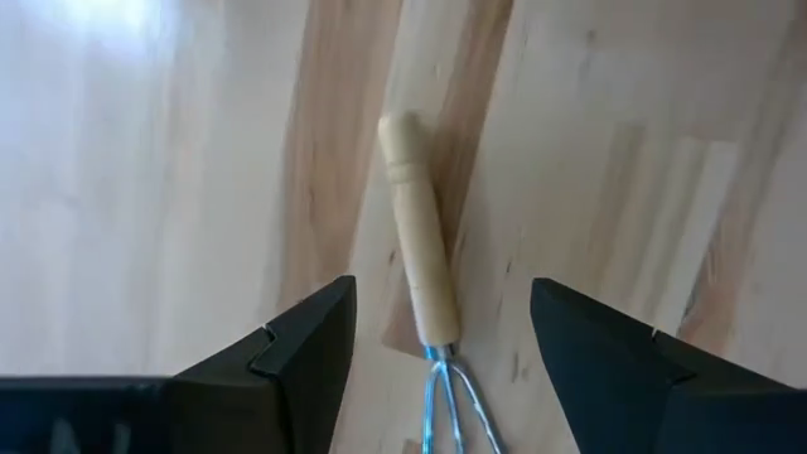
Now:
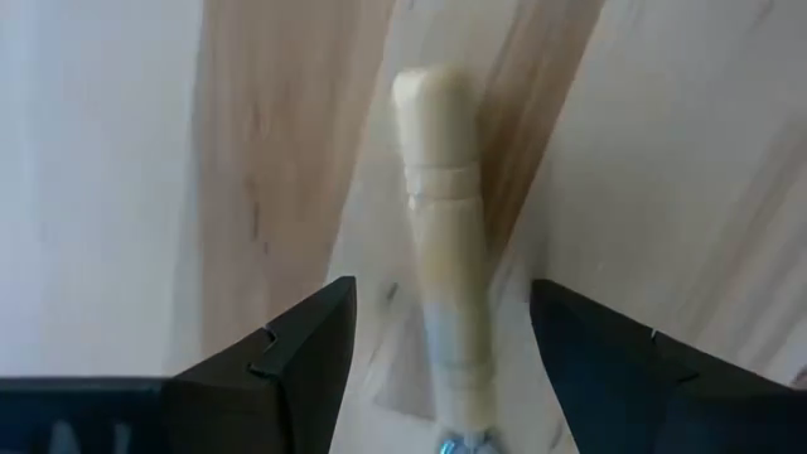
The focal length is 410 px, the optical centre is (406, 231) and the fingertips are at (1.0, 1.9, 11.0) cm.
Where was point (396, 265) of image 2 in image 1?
[391, 239]
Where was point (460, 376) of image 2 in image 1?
[431, 307]
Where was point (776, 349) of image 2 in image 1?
[661, 291]
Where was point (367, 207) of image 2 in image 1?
[374, 204]
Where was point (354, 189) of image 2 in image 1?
[367, 193]
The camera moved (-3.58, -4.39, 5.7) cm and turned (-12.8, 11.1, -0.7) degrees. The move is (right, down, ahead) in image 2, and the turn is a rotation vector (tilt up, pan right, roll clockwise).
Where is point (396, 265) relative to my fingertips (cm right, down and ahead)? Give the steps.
Same point in image 1: (391, 239)
Lens distortion: small
With the camera's turn undone = (391, 239) rotated by (12.8, -11.1, 0.7) degrees = (309, 144)
Disparity in y = 144 − 265 = -121 px
Pixels from centre = 144 − 231 = -87 px
Depth = (focal length × move down − pixels from centre × move ahead) / disparity = (410 × (-4.39) − (-87) × 5.7) / (-121) = (-1799.9 − (-495.9)) / (-121) = -1304 / (-121) = 10.8 cm
Right of the camera = (x − centre x) × depth / focal length = (396 − 406) × 10.8 / 410 = -0.3 cm
Down from the camera = (y − centre y) × depth / focal length = (265 − 231) × 10.8 / 410 = 0.9 cm
From the fingertips = (right, down, depth) − fingertips = (-0.3, 0.9, 10.8) − (1.0, 1.9, 11.0) = (-1.3, -1.0, -0.2) cm
Would the fingertips close on that exact spot? maybe
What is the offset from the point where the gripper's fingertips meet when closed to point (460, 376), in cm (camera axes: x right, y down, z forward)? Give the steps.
Same point in image 1: (431, 307)
Lens distortion: small
With the camera's turn undone = (431, 307) rotated by (12.8, -11.1, 0.7) degrees = (351, 214)
Disparity in y = 214 − 376 = -162 px
Pixels from centre = 214 − 231 = -17 px
Depth = (focal length × move down − pixels from centre × move ahead) / disparity = (410 × (-4.39) − (-17) × 5.7) / (-162) = (-1799.9 − (-96.9)) / (-162) = -1703 / (-162) = 10.5 cm
Right of the camera = (x − centre x) × depth / focal length = (460 − 406) × 10.5 / 410 = 1.4 cm
Down from the camera = (y − centre y) × depth / focal length = (376 − 231) × 10.5 / 410 = 3.7 cm
From the fingertips = (right, down, depth) − fingertips = (1.4, 3.7, 10.5) − (1.0, 1.9, 11.0) = (0.4, 1.8, -0.5) cm
Would the fingertips close on that exact spot? maybe
